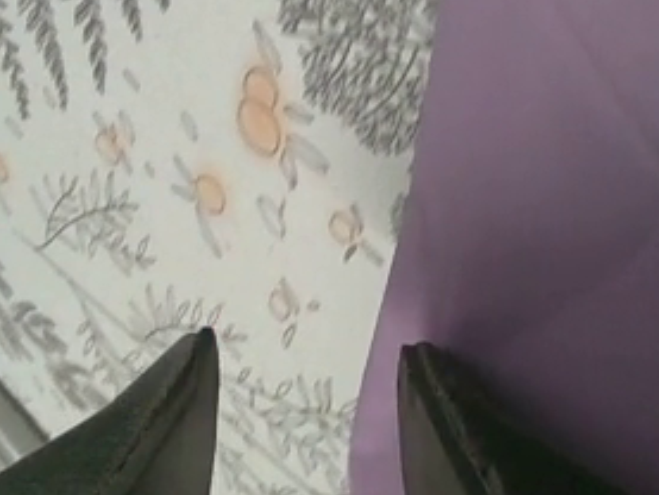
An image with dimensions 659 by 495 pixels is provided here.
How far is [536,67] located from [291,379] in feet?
0.303

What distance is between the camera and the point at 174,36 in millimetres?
178

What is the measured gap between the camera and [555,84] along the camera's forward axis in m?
0.126

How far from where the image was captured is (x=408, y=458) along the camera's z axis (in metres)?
0.130

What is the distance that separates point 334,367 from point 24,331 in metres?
0.132

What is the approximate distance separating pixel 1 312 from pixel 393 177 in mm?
176

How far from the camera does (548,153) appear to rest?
13.1 cm

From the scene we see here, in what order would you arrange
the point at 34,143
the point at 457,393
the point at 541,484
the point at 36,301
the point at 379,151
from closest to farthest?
the point at 541,484 → the point at 457,393 → the point at 379,151 → the point at 34,143 → the point at 36,301

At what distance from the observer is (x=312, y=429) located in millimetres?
196

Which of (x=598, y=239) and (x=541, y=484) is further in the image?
(x=598, y=239)

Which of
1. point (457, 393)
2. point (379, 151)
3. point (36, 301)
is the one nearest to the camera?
point (457, 393)

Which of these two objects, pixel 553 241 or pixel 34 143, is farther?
pixel 34 143

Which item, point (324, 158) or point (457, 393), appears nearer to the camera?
point (457, 393)

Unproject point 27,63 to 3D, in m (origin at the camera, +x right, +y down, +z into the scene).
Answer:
(-0.071, -0.043, 0.218)

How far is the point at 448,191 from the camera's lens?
146mm

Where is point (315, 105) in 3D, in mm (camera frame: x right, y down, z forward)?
(-2, -24, 159)

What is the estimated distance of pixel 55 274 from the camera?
0.250m

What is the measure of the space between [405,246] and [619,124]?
4.6cm

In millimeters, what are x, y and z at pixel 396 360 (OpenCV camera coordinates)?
(12, 20, 169)

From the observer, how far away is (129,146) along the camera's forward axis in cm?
20.2

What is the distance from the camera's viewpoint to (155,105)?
0.190m

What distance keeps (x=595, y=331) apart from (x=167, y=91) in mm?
96

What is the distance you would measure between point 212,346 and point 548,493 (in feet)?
0.230
